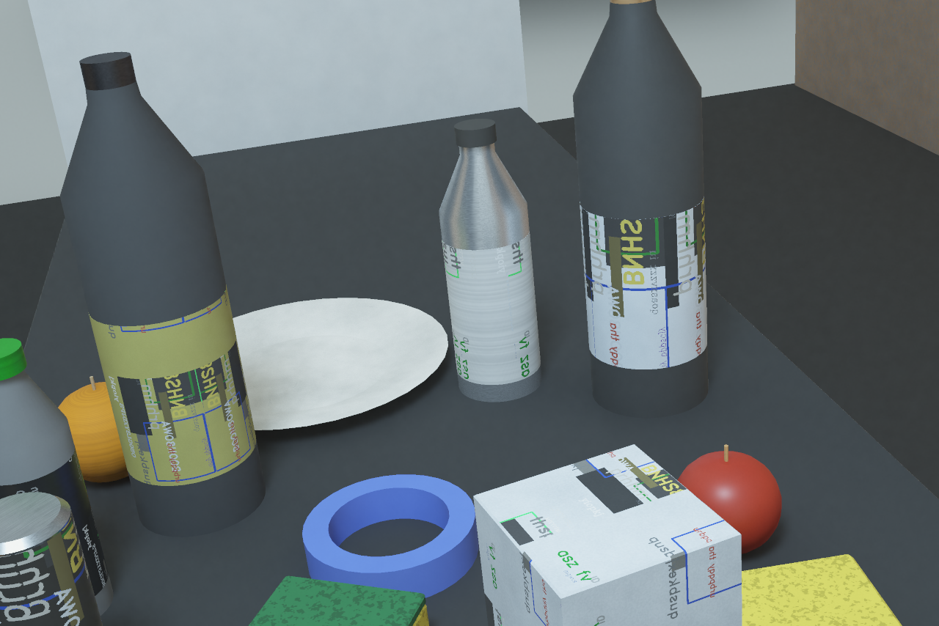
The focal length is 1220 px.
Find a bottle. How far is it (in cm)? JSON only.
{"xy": [489, 272], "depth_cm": 89.8}
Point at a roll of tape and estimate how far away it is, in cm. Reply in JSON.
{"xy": [387, 504], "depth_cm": 80.2}
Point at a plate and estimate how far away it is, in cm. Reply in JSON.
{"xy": [333, 358], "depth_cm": 103.4}
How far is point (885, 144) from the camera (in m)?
4.42
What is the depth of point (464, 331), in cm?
92.7
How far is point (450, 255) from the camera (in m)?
0.91
